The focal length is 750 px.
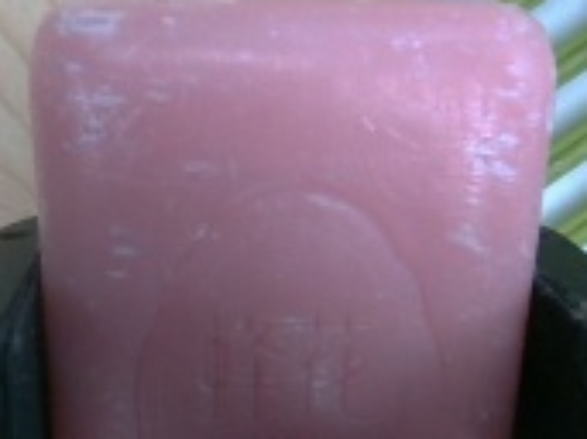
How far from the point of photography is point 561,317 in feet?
0.267

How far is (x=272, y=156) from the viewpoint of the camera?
0.239 ft

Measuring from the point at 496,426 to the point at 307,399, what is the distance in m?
0.022

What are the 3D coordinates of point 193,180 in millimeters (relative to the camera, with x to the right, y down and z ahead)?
(-10, -4, 73)

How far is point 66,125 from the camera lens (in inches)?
2.83

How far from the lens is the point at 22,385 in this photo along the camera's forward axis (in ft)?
0.242

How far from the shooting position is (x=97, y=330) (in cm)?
7.7

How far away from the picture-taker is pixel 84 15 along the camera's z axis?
7.1 cm

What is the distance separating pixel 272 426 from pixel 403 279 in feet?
0.069

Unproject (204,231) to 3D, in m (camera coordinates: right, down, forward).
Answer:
(-0.009, 0.001, 0.074)

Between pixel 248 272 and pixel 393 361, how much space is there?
0.018 metres

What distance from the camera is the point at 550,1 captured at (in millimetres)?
154

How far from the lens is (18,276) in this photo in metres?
0.081
